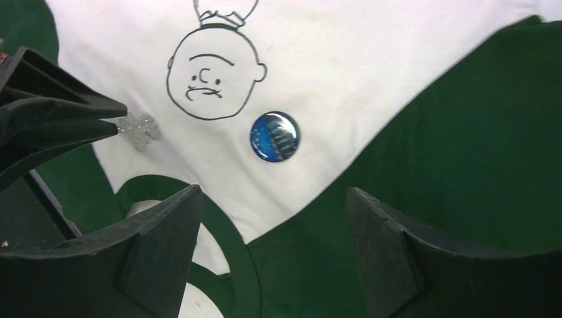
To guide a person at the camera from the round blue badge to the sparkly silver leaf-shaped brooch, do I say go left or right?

left

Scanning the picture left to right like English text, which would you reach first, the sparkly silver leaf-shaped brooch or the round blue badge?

the sparkly silver leaf-shaped brooch

